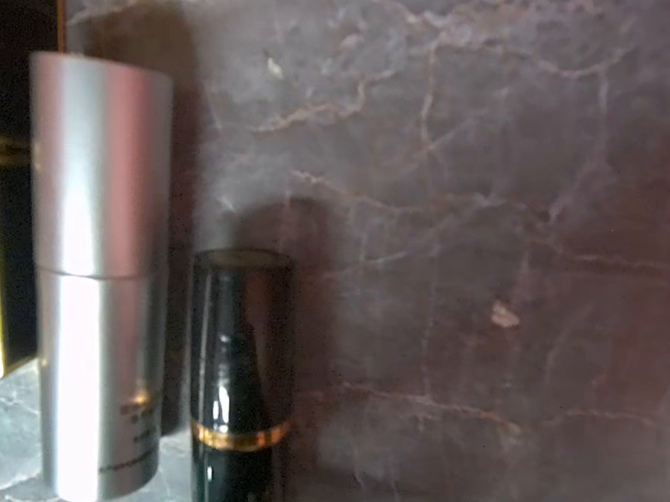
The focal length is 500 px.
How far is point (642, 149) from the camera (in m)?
0.091
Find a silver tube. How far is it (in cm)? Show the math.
Position in the image: (100, 104)
Opposite edges: (102, 61), (102, 500)
Apparent span = 500 − 61 = 439 px
Actual span ≈ 7.6 cm
Depth = focal length × actual span ÷ apparent span = 500 × 7.6 ÷ 439 = 8.7 cm
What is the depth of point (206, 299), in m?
0.091
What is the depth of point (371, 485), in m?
0.115
